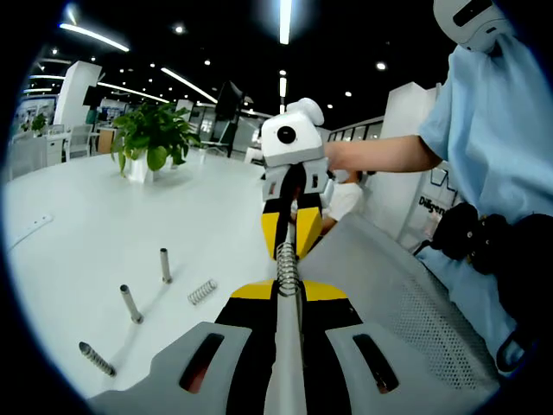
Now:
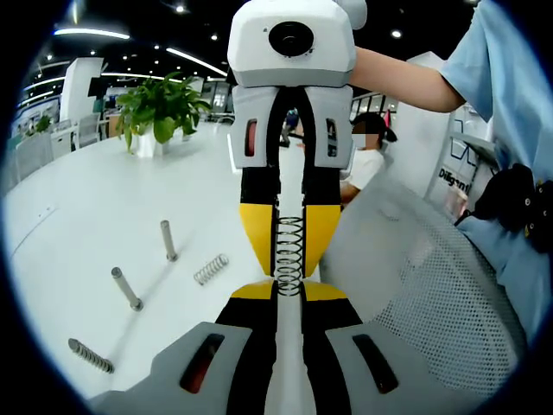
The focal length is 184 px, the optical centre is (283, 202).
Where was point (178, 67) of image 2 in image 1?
[170, 89]
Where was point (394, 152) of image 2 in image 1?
[373, 184]
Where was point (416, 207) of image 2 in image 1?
[381, 240]
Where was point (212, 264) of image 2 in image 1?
[204, 287]
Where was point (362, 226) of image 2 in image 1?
[334, 257]
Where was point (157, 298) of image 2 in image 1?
[156, 314]
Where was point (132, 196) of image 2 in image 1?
[127, 220]
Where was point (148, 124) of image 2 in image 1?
[142, 150]
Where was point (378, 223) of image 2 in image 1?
[347, 254]
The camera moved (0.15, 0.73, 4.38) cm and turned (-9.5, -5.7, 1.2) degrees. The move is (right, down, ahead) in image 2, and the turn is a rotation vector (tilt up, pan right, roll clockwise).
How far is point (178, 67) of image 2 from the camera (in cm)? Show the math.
Same point in image 1: (170, 89)
Lens distortion: too large to triangulate
Estimated depth ≈ 402.2 cm
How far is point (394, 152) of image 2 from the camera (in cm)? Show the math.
Same point in image 1: (373, 184)
Lens distortion: too large to triangulate
Estimated depth ≈ 178.5 cm
